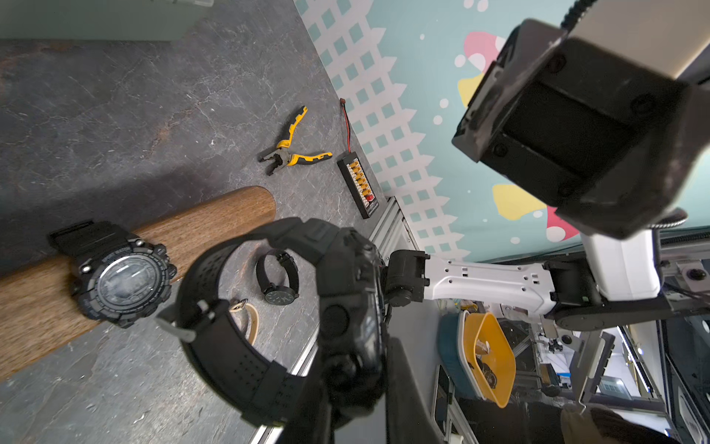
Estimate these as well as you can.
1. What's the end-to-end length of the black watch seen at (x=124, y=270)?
approx. 6.9 cm
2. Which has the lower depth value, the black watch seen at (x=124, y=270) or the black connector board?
the black watch
